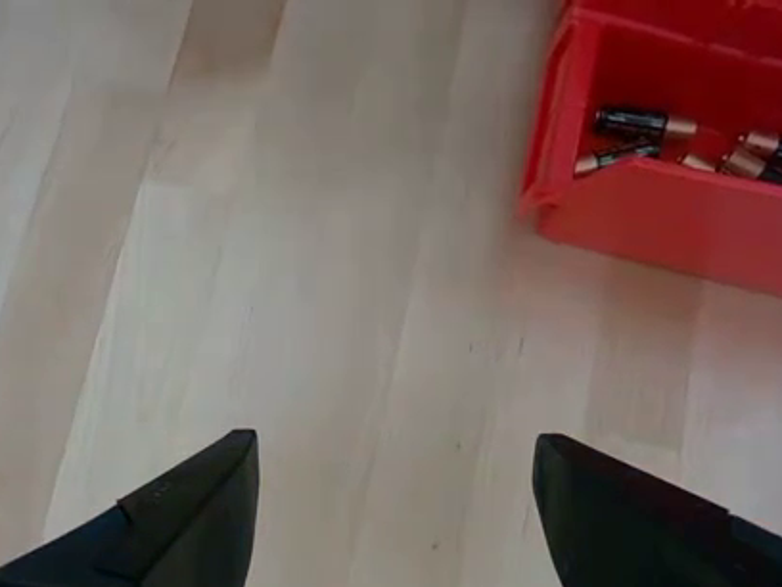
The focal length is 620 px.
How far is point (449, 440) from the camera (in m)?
0.290
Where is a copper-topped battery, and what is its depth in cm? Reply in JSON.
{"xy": [620, 121], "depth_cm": 30.4}
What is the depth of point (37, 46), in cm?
31.7
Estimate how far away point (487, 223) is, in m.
0.308
